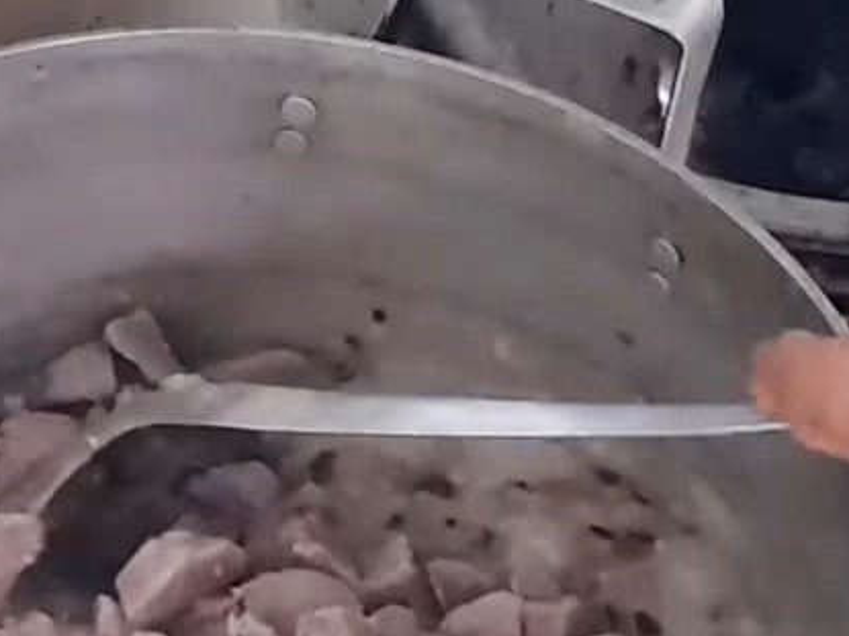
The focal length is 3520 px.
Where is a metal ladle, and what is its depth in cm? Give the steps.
Position in the image: (393, 418)
Edges: (86, 424), (774, 424)
Apparent size = 774 - 86 = 688 px
Real size ~ 21.4 cm
Depth = focal length * real size / apparent size = 3520 * 21.4 / 688 = 109.5 cm
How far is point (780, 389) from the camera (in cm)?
87.7
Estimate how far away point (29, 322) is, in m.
1.200
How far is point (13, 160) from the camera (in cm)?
113.4
